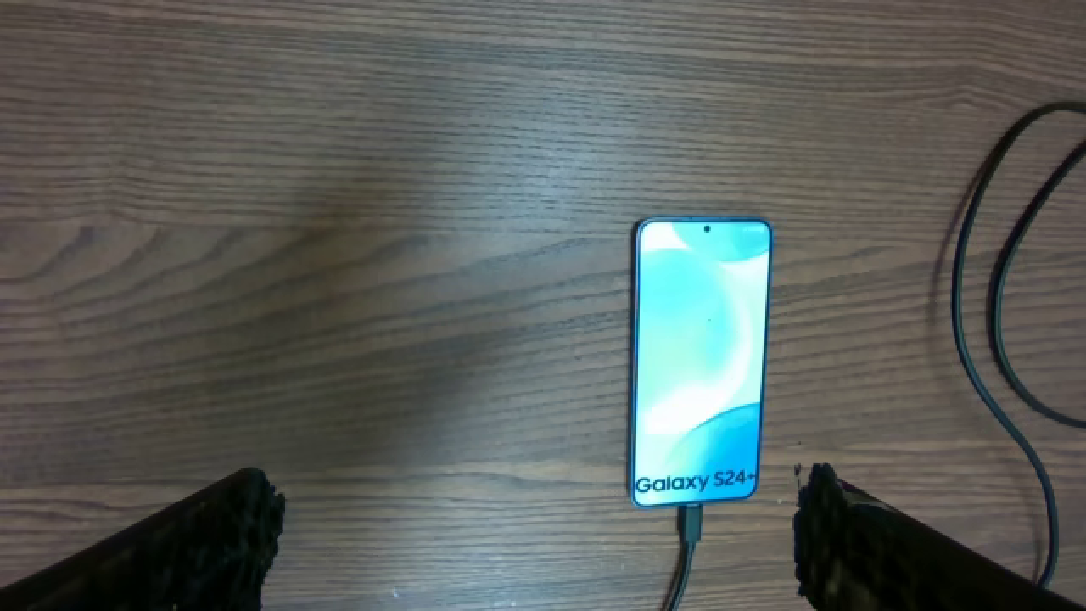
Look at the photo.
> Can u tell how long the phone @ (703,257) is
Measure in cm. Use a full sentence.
The true length of the phone @ (703,257), not its pixel size, is 15.7 cm.
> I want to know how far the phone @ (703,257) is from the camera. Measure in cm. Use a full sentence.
From the look of it, the phone @ (703,257) is 28.7 cm from the camera.
